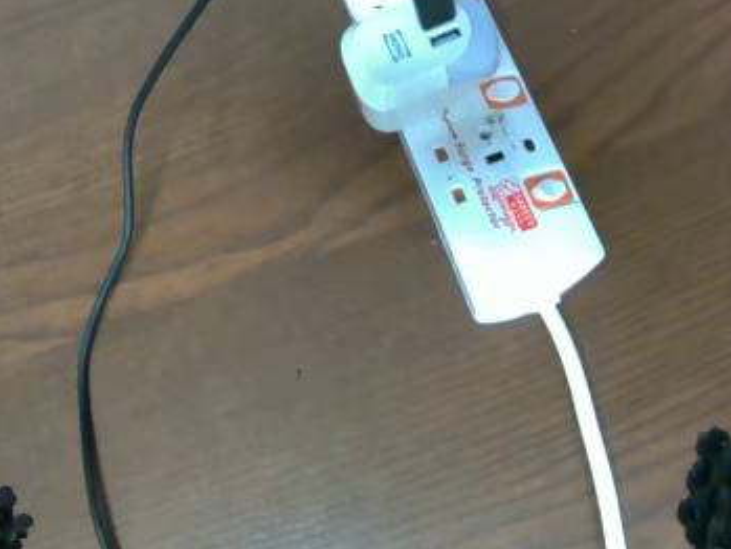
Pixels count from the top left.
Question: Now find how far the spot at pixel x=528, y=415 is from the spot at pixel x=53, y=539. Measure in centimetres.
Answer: 23.8 cm

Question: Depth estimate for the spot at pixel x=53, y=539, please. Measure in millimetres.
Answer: 326 mm

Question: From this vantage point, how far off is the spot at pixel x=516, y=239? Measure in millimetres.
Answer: 315 mm

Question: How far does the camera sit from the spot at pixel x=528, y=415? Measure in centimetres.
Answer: 31.9 cm

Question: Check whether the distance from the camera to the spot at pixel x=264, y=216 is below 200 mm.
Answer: No

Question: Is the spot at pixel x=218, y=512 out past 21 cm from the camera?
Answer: Yes

